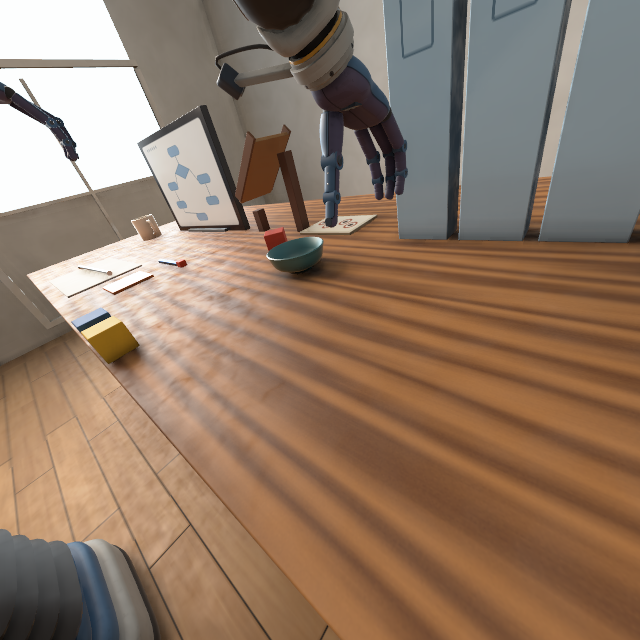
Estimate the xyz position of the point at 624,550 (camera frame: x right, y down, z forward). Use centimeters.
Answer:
(16.0, 12.1, 14.3)

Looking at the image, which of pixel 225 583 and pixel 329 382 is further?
pixel 225 583

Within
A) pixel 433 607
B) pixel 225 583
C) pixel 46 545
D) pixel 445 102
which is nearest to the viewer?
pixel 433 607

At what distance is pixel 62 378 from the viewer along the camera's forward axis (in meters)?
1.864

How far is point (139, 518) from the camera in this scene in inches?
37.34

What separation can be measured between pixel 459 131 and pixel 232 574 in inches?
46.24

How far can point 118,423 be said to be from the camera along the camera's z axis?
1.369m

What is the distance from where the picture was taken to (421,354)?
29.2cm

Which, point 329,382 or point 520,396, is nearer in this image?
point 520,396

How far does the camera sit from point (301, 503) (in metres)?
0.197

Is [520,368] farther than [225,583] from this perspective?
No

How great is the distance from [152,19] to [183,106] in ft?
2.161

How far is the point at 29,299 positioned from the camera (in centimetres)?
225.4

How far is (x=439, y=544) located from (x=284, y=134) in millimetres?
886

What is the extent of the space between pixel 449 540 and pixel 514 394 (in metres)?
0.130

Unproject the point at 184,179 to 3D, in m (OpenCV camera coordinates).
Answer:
(-0.542, -0.562, 1.091)

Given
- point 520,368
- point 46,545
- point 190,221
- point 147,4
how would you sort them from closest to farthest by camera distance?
point 520,368 < point 46,545 < point 190,221 < point 147,4

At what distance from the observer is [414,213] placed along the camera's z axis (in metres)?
0.539

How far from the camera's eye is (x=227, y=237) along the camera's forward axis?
995 mm

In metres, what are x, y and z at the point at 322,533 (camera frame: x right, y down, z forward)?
(0.002, 0.140, 0.179)

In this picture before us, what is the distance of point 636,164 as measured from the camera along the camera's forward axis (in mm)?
337

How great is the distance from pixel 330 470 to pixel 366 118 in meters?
0.381

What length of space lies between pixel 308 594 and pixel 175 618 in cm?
91.1
